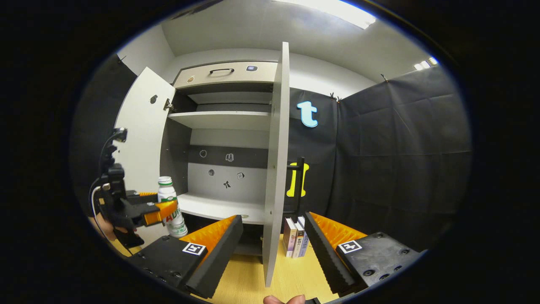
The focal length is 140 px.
the surface at column 216, row 209 ↔ the surface at column 348, row 71 distance (inches) ... 99.7
the surface at column 329, row 77 depth (inches) ... 53.8
larger camera distance the surface at column 216, row 209 or the surface at column 303, row 117 ... surface at column 303, row 117
d(the surface at column 249, row 170, the surface at column 317, row 106) (inches) ... 36.2
camera-to-surface at column 249, row 170 distance (inches) ... 29.7
